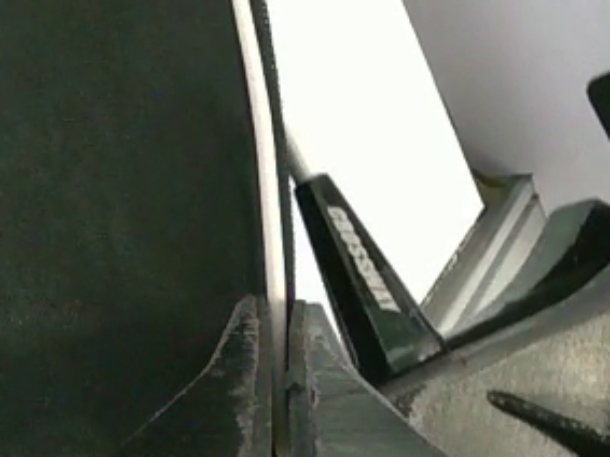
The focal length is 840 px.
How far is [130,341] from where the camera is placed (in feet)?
0.52

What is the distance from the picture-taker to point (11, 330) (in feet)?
0.53

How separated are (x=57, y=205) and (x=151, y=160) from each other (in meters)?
0.02

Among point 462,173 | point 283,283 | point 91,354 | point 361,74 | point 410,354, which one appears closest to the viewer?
point 283,283

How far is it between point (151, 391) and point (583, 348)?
94mm

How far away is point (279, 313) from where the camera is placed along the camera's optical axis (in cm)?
12.7

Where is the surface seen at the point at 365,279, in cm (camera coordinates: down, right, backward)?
(1.1, 1.4, -19.5)

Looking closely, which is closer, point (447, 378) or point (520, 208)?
point (447, 378)

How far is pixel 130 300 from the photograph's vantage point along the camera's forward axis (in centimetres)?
16.0

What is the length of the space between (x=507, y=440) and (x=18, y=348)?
100mm

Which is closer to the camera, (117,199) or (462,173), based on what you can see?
(117,199)

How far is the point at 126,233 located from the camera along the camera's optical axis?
0.529 feet

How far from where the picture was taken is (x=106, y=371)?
0.16 m

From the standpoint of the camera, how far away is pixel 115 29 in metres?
0.17

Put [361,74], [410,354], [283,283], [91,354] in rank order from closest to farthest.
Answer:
[283,283] < [91,354] < [410,354] < [361,74]

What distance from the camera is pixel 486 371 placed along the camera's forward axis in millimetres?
173

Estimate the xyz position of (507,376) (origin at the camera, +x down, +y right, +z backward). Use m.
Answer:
(0.031, 0.043, -0.175)

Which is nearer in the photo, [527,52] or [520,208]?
[527,52]

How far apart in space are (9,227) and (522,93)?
1.569ft

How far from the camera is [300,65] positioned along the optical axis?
1.387ft

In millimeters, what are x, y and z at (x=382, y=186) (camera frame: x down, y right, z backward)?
(-25, 44, -476)

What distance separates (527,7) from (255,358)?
48.1 cm
